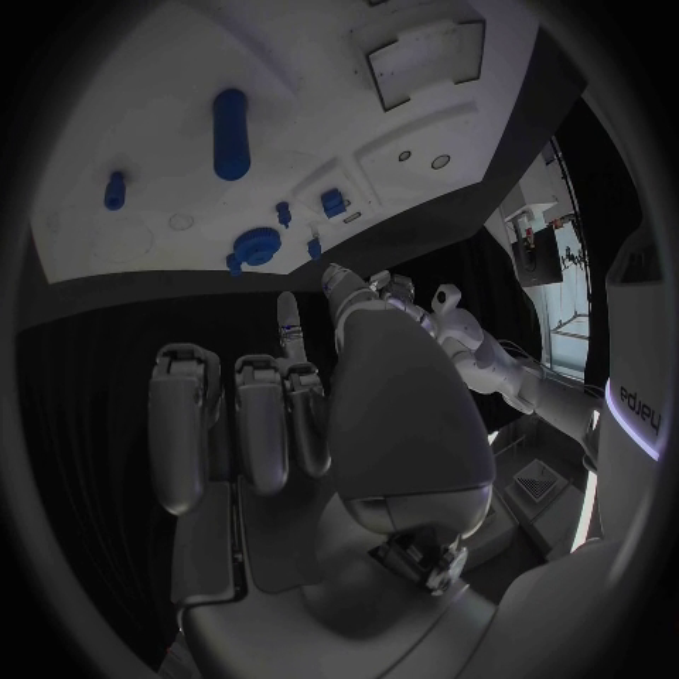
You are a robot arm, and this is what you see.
I need to know: is the spot at (484, 283) over 2.2 m from the camera? Format: JSON

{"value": false}

What is the distance between the camera and the spot at (401, 139)? Give it in metres. Format: JSON

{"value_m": 0.121}

Distance, the spot at (401, 139) to the spot at (265, 161)? Give it in metres. Format: JSON

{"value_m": 0.113}

What is the depth value of the spot at (450, 277)? Give it in metres. Format: JSON

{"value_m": 1.075}

